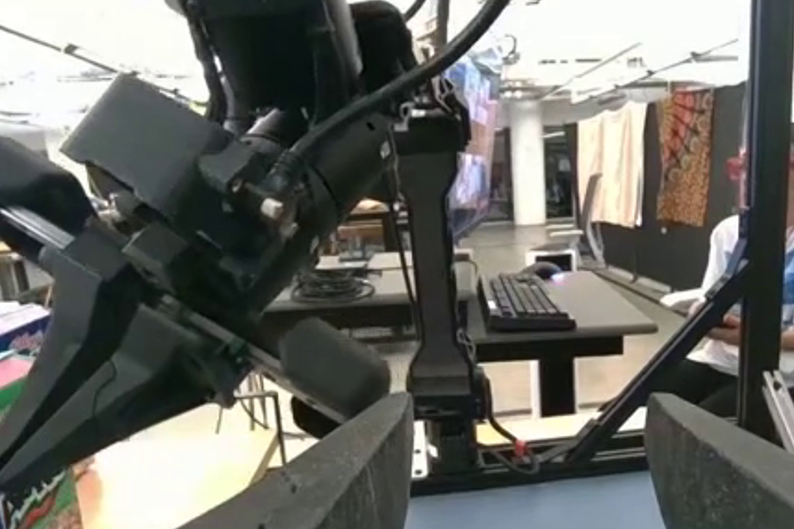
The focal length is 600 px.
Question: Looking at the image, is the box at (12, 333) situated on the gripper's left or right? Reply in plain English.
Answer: Left!

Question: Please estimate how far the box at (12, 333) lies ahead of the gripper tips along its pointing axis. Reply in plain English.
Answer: 25.5cm from the fingertips.

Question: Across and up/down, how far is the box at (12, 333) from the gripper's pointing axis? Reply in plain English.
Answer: The gripper should go 30.8cm to the left and 8.6cm down.

